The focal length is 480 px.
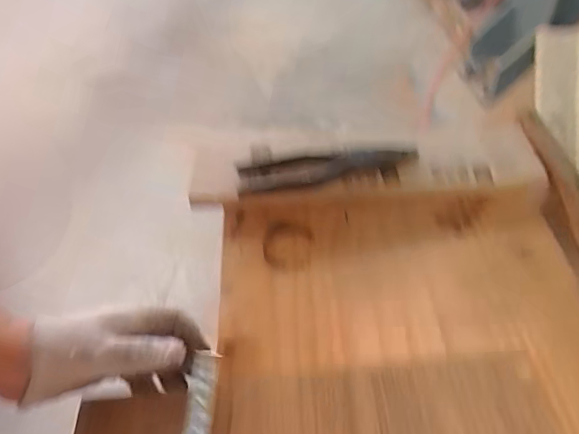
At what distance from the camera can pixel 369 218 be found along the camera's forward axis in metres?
0.49

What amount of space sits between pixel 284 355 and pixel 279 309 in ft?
0.15

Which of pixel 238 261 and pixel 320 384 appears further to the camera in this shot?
pixel 238 261

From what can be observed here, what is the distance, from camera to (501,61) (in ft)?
4.26

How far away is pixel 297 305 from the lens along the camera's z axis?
0.42m

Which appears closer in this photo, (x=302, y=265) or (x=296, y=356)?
(x=296, y=356)

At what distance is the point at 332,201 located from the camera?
19.48 inches

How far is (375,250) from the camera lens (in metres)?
0.46

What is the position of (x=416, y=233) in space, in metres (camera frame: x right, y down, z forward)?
(0.126, 0.017, 0.476)

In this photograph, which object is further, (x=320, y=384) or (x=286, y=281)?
(x=286, y=281)

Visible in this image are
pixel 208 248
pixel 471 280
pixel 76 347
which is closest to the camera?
pixel 76 347

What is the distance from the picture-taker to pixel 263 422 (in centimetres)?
34.4

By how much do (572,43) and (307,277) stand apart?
3.536 feet

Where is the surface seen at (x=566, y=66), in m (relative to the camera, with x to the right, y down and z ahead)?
(0.675, -0.367, 1.162)

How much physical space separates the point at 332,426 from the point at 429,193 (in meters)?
0.26

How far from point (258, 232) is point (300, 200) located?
57 mm

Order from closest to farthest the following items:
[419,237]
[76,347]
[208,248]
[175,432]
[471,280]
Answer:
[76,347] → [175,432] → [471,280] → [419,237] → [208,248]

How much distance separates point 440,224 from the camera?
477 mm

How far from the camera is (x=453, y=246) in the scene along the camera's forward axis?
456 mm

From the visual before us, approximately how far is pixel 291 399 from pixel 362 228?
0.19 meters

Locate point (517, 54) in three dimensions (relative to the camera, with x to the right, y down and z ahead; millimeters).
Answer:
(592, -424, 1243)

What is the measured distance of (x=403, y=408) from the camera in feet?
1.11
